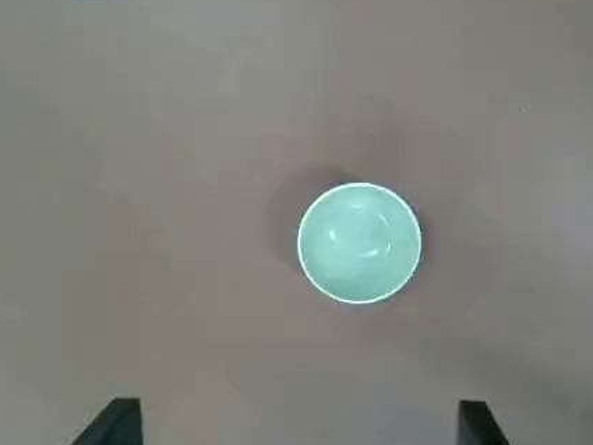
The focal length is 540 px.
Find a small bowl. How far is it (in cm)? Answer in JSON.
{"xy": [360, 243], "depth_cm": 56.8}
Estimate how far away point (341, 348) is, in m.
0.607
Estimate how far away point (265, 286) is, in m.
0.594
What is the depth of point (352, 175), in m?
0.569
